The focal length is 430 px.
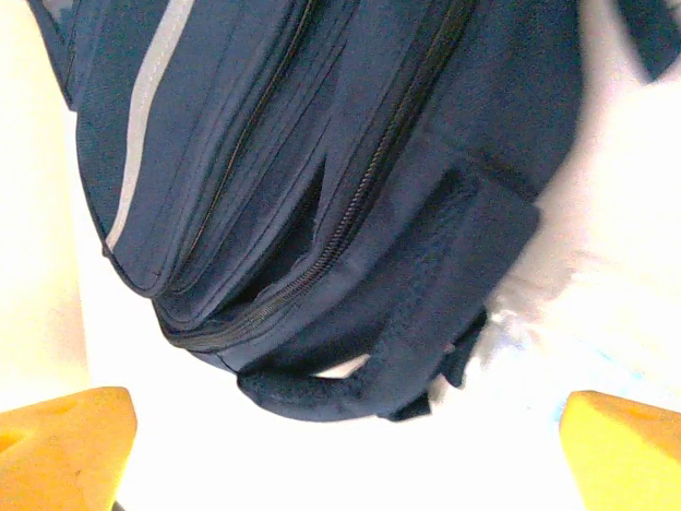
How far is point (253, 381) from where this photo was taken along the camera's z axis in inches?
7.86

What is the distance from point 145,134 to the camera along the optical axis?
0.678 feet

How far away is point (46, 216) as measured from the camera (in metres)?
0.594

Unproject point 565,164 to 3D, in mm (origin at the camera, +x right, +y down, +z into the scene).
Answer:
(78, -32, 148)

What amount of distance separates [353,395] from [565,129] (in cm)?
11.4

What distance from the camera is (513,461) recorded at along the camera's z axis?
17.1 centimetres

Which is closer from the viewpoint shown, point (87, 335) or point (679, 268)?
point (679, 268)

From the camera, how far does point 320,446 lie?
0.253m

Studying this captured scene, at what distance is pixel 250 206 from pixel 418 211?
0.071 metres

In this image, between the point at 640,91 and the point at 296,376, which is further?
the point at 296,376

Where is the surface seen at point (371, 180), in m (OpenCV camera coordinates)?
(0.009, -0.022, 0.128)

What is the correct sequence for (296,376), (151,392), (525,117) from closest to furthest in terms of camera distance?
1. (525,117)
2. (296,376)
3. (151,392)

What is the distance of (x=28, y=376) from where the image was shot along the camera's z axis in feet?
1.896

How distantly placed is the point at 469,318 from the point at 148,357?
0.380 m

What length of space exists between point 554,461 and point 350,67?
0.157m

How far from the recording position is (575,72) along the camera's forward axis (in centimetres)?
13.2

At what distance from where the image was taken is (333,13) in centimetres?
13.0

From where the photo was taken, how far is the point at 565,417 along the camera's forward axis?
0.306 feet

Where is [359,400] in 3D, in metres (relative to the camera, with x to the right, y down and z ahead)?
(0.007, 0.051, 0.150)

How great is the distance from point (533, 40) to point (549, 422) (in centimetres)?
13.2

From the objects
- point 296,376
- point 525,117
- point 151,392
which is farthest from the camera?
point 151,392

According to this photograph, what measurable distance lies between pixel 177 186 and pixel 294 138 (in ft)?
0.238

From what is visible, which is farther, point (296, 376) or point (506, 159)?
point (296, 376)
